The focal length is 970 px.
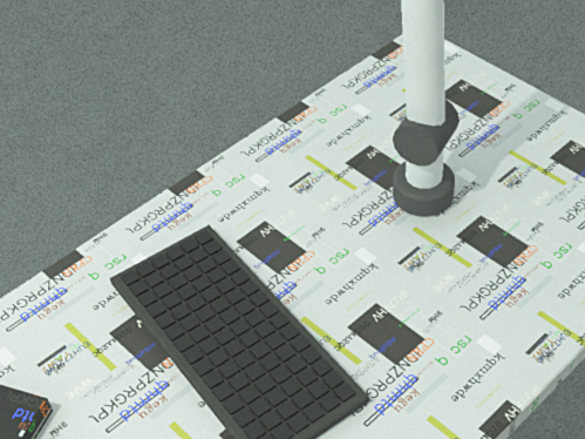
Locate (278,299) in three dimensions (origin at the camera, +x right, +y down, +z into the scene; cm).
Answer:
(-1.5, 8.7, 105.3)

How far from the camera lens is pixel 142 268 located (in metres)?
1.092

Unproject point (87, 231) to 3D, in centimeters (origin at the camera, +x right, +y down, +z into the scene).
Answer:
(-41.9, 2.6, 201.9)

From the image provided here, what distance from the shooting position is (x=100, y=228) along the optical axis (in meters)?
2.023

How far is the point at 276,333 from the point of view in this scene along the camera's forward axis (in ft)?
3.335

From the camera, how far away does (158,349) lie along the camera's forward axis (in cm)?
103.5

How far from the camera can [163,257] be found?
1101 millimetres

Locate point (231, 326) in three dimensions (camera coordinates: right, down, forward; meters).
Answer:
(-0.064, 0.113, 1.027)

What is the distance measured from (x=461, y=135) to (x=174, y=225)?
1.251 feet

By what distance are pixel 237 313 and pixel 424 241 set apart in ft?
0.777

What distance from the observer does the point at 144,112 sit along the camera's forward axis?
2269mm

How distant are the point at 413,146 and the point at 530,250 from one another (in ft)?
0.598

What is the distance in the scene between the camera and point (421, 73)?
1005mm

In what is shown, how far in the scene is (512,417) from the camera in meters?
0.946

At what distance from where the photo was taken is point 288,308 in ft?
3.479
